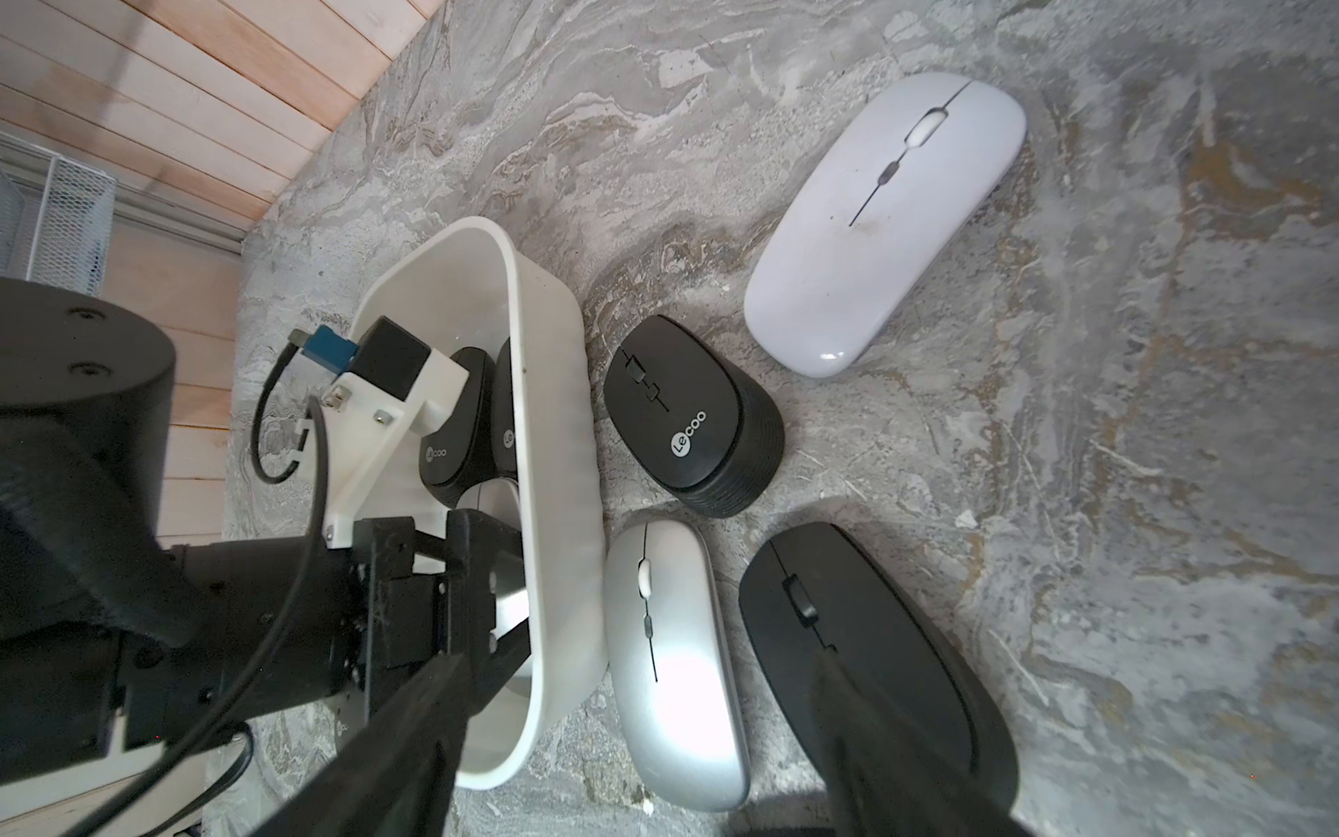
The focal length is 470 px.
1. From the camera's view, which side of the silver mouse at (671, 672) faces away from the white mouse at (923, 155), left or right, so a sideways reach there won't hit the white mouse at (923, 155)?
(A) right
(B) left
(B) left
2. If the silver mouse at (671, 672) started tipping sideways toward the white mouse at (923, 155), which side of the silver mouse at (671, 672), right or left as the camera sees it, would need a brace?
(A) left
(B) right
(B) right
